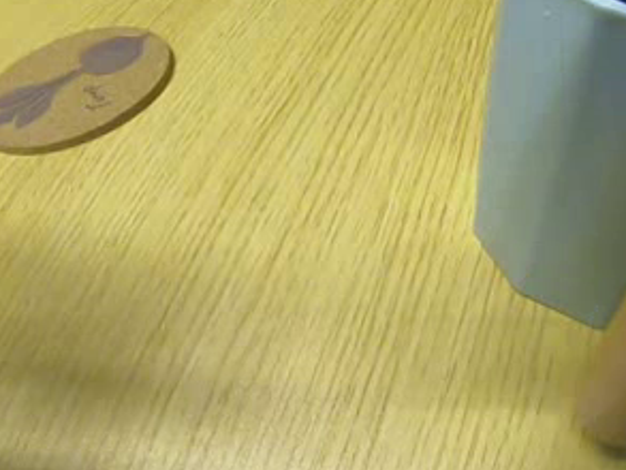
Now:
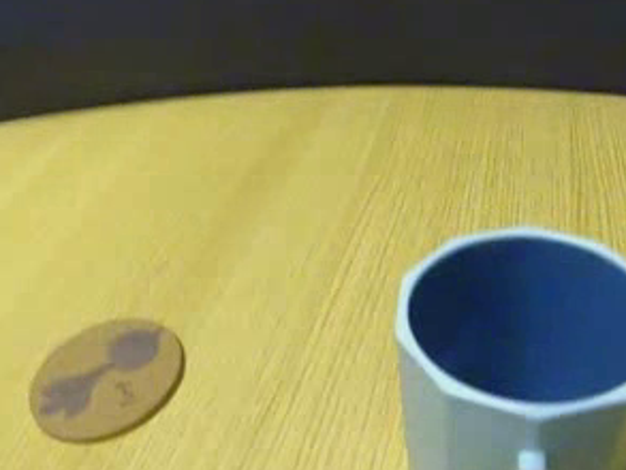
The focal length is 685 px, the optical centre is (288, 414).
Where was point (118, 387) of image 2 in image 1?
[87, 92]
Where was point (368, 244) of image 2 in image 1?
out of view
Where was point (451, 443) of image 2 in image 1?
[584, 95]
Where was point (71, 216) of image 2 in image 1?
out of view
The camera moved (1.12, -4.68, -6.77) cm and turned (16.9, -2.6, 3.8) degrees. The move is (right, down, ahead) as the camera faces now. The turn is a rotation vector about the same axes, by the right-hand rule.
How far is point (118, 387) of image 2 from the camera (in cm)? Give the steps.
In image 1: (87, 92)
Lens distortion: too large to triangulate
Depth by eye ≈ 33.4 cm
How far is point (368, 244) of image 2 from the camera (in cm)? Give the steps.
In image 1: out of view, so can't triangulate
Depth by eye ≈ 38.3 cm
